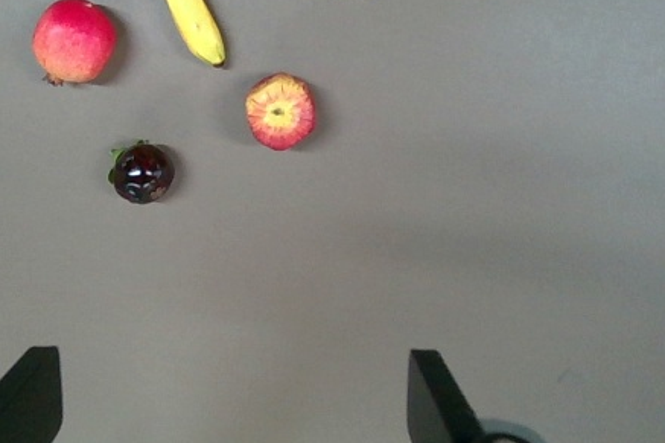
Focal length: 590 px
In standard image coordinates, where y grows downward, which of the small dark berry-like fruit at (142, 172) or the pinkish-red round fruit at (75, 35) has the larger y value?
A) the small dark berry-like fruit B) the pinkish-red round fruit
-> A
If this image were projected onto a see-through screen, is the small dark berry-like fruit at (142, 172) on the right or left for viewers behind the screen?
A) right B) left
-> A
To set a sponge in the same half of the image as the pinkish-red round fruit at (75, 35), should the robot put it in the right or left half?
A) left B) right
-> A
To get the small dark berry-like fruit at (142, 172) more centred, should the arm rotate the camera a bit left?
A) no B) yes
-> B
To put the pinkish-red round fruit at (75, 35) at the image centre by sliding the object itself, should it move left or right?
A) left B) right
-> B
